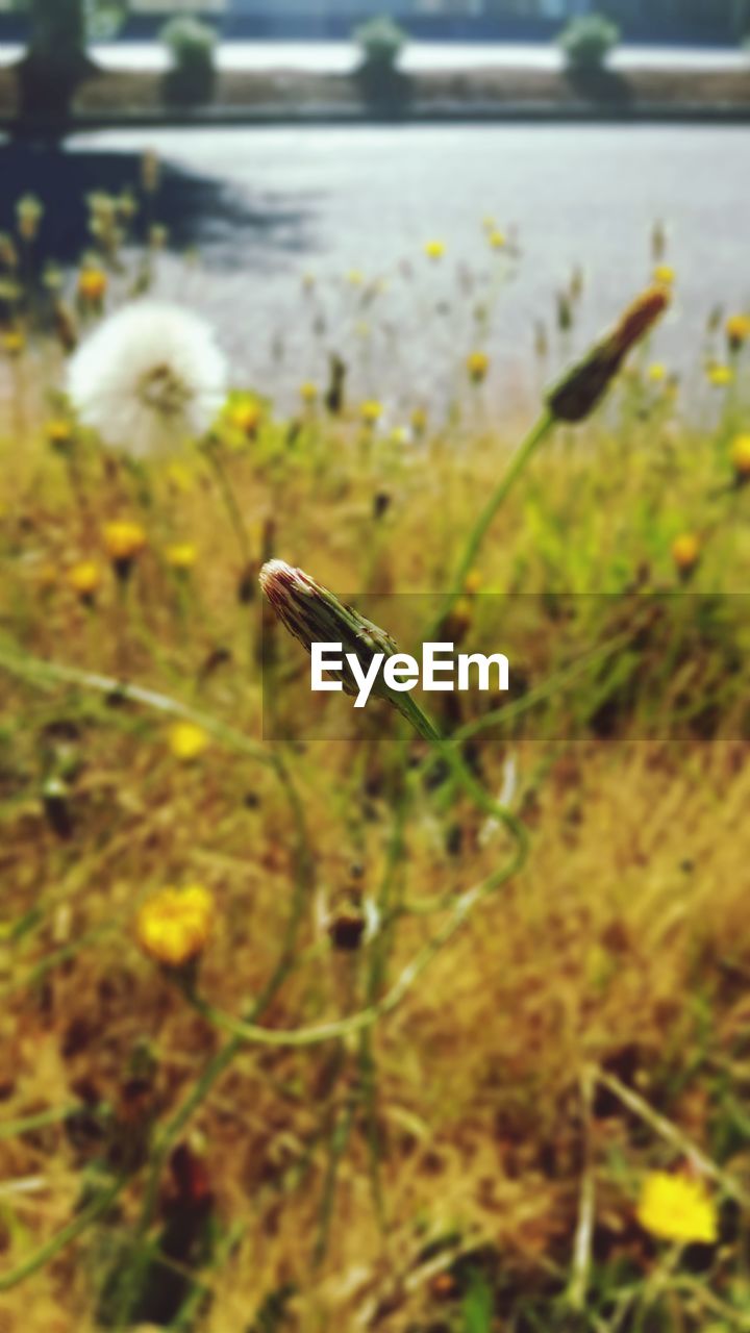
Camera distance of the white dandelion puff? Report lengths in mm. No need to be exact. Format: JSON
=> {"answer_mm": 538}
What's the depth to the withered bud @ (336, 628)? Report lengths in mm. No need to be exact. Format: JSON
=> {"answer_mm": 257}
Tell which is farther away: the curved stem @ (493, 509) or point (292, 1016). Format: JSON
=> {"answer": "point (292, 1016)"}
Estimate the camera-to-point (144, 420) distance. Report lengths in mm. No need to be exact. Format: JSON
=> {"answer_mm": 534}
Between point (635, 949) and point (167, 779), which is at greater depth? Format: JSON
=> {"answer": "point (167, 779)"}
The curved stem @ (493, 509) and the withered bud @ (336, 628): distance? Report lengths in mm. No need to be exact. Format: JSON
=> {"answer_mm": 128}
